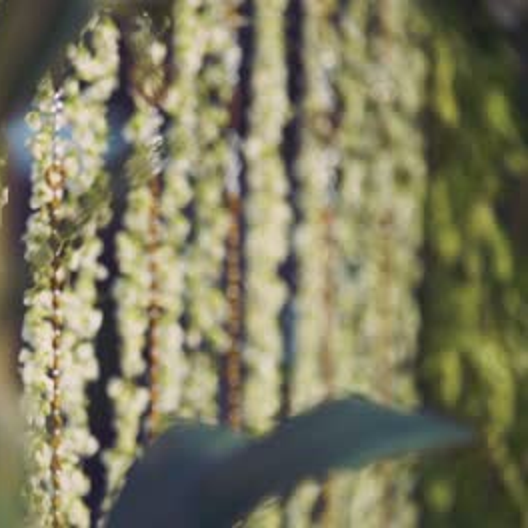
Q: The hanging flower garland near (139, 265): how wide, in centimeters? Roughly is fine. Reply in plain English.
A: Around 5cm, I'd say.
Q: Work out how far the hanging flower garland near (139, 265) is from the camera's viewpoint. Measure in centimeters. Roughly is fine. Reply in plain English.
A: The depth is 198cm.
